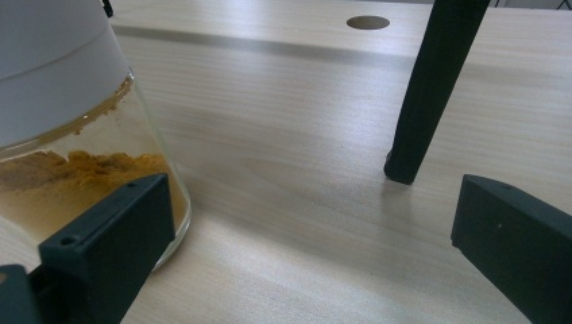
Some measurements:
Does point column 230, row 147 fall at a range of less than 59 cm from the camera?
Yes.
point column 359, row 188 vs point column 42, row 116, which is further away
point column 359, row 188
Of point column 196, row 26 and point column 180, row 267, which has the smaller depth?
point column 180, row 267
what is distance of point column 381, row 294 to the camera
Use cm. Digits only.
15.5
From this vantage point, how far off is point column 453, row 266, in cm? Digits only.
16.4
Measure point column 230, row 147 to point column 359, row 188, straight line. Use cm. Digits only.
11.0
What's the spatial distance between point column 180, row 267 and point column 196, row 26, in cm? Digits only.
40.6
